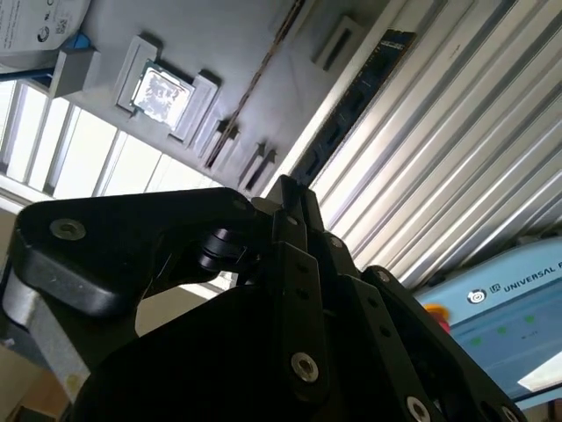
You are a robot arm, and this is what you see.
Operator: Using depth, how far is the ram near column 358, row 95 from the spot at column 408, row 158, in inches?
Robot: 6.7 in
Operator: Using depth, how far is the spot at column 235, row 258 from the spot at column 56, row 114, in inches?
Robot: 10.1 in
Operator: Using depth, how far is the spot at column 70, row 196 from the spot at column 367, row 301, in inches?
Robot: 12.3 in
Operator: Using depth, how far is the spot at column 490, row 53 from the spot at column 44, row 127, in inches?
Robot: 14.0 in
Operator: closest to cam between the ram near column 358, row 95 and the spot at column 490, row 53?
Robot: the ram near column 358, row 95
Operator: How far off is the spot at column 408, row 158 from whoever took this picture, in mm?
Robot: 295 mm
